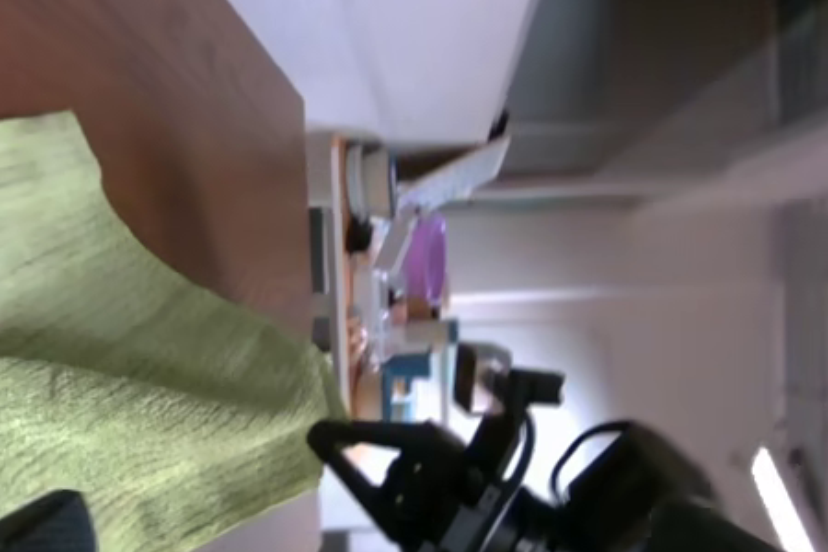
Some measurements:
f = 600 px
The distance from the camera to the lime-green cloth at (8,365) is 0.28 m.
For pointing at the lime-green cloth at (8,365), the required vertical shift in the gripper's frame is down.
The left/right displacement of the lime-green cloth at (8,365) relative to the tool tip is 0.17 m left.
